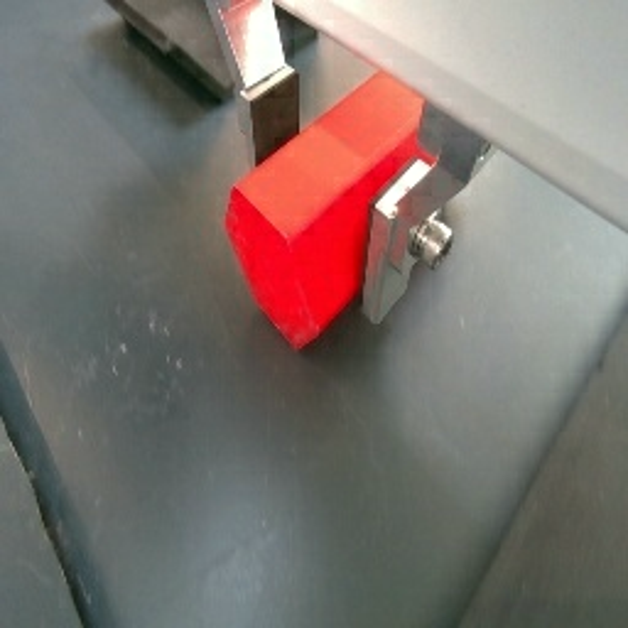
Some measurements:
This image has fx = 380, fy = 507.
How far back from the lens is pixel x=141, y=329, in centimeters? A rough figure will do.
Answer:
It's roughly 16 centimeters from the lens.
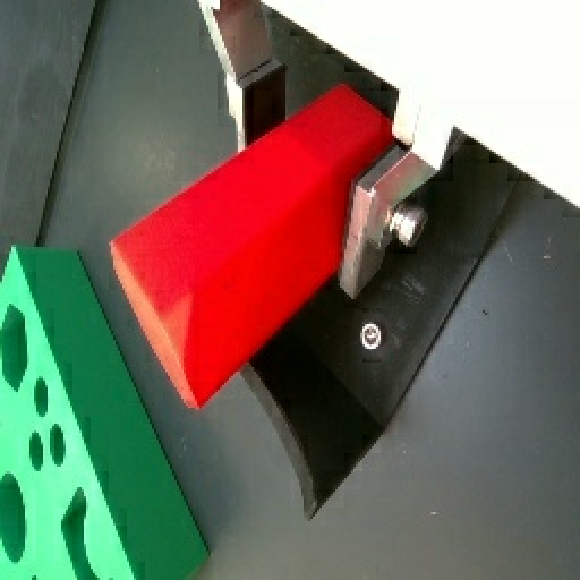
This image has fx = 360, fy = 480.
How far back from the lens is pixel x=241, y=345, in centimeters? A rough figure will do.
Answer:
It's roughly 12 centimeters from the lens.
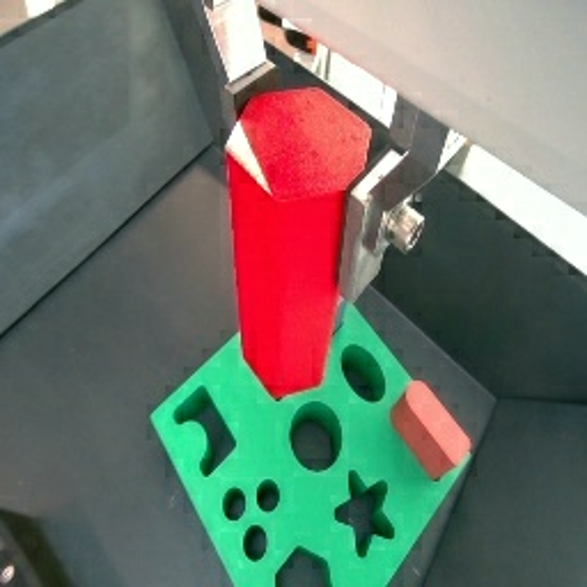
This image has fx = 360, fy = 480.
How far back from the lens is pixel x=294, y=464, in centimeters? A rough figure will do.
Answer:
It's roughly 35 centimeters from the lens.
